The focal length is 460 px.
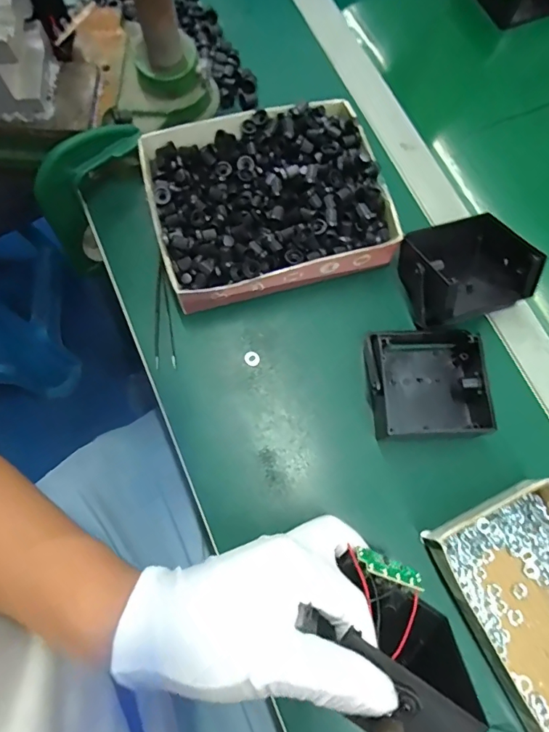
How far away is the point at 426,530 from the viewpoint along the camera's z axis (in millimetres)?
362

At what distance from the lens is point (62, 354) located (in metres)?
1.06

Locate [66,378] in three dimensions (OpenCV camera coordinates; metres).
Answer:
(-0.496, 0.030, 1.090)

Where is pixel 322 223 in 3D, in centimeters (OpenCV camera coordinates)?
(4.0, -11.9, 38.0)

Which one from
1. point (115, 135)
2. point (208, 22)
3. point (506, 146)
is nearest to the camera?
point (115, 135)

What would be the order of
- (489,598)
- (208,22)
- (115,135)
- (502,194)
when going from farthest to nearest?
(502,194)
(208,22)
(115,135)
(489,598)

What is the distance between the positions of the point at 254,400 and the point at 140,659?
210 mm

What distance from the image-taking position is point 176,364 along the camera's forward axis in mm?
395

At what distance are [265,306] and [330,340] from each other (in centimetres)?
6.6

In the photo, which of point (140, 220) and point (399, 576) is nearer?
point (399, 576)

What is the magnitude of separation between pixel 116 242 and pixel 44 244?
2.351 ft

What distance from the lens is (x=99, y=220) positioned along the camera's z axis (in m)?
0.44

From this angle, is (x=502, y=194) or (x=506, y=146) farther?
(x=502, y=194)

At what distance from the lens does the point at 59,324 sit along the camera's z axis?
1.04m

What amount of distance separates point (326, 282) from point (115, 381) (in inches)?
33.81

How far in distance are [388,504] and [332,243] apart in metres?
0.22

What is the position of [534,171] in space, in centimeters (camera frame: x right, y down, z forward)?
(49.7, -37.2, 87.5)

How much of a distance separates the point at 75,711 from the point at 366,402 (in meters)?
0.29

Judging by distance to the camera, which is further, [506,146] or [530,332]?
[506,146]

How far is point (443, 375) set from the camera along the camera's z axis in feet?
1.33

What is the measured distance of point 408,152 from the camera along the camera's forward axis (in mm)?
462

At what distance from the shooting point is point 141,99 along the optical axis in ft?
1.40

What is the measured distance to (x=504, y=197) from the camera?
95.9 cm
